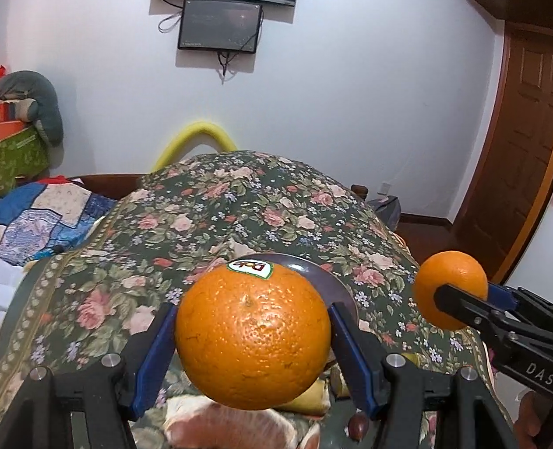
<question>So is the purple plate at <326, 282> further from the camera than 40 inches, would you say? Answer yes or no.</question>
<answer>No</answer>
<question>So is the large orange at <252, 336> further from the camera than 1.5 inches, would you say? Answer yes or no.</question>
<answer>Yes</answer>
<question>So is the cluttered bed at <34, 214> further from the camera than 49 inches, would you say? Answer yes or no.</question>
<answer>No</answer>
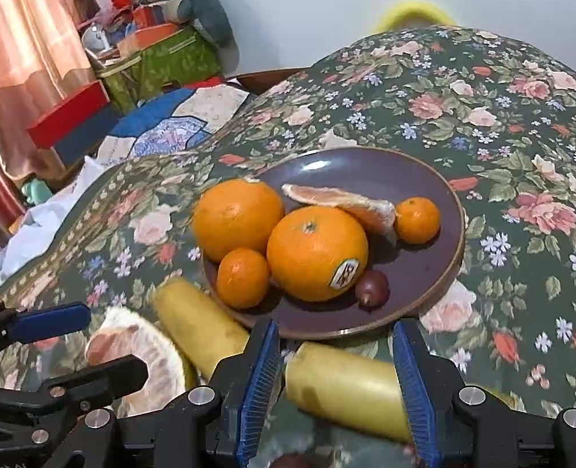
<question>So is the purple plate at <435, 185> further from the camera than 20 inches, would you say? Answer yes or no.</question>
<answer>No</answer>
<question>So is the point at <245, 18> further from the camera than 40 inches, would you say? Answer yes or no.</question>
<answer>Yes</answer>
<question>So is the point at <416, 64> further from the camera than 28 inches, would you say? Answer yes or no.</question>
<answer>No</answer>
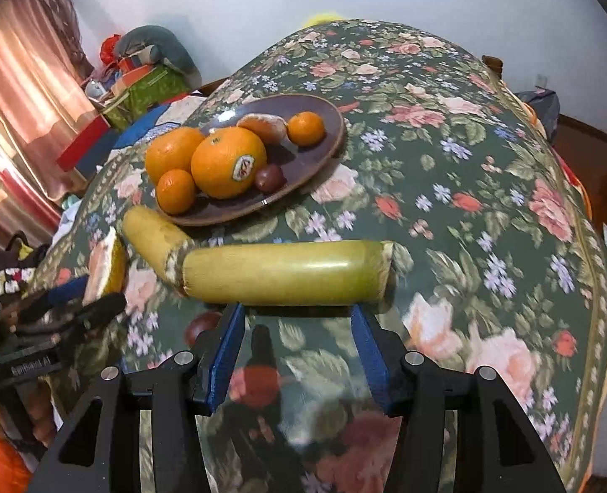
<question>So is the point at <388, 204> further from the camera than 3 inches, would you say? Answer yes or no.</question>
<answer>Yes</answer>
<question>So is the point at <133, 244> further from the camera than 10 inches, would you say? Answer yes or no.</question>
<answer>No</answer>
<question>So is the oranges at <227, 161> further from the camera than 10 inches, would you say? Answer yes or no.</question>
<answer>No</answer>
